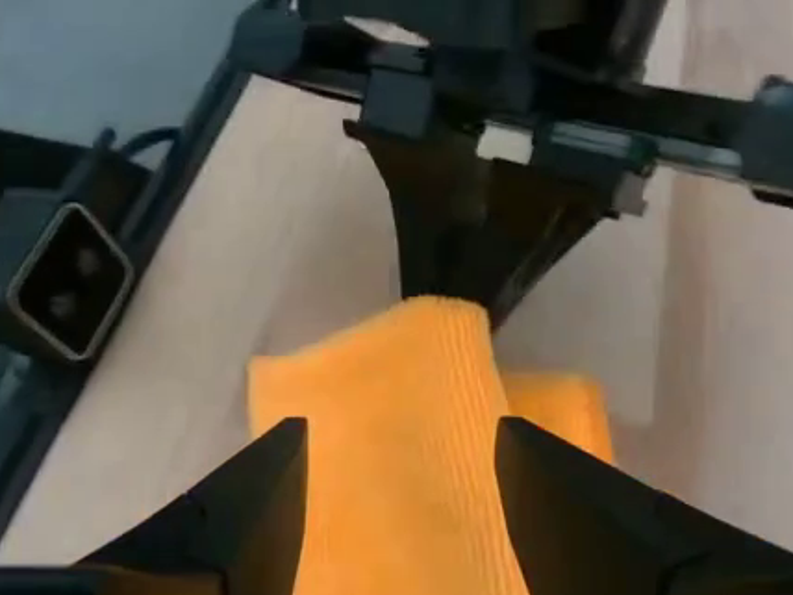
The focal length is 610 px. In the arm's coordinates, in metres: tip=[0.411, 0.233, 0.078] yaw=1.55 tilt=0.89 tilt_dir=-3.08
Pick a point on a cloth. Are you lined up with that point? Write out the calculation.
Cloth: pixel (410, 594)
Going straight down, the gripper lands at: (417, 515)
Offset right in the picture ≈ -0.003 m
Offset up in the picture ≈ -0.019 m
Picture right, in the arm's axes = (cos(yaw), sin(yaw)) = (cos(1.55), sin(1.55)) = (0.021, 1.000)
Picture up, in the arm's axes = (-sin(yaw), cos(yaw)) = (-1.000, 0.021)
Move = offset right × picture right + offset up × picture up = -0.003 × (0.021, 1.000) + (-0.019) × (-1.000, 0.021) = (0.019, -0.003) m
New position = tip + move = (0.411, 0.233) + (0.019, -0.003) = (0.430, 0.230) m
Distance to move = √(0.019² + (-0.003)²) = 0.019 m
Lined up (within 0.02 m)? 0.019 < 0.02, so yes
